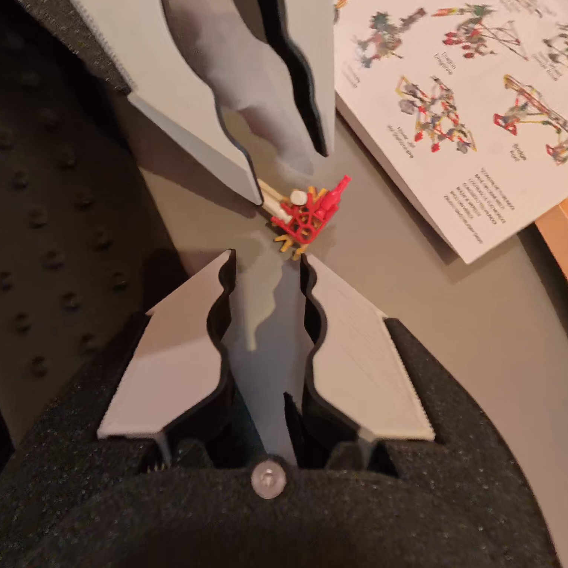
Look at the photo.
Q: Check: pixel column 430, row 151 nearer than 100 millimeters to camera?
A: no
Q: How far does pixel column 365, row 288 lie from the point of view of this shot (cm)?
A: 16.4 centimeters or so.
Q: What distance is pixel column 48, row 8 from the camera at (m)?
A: 0.076 meters from the camera.
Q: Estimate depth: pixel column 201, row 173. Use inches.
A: I'd estimate 6.5 inches.
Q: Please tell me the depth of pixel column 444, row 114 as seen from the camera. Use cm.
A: It's 16.2 centimeters away.
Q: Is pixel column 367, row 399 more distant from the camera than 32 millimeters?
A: yes
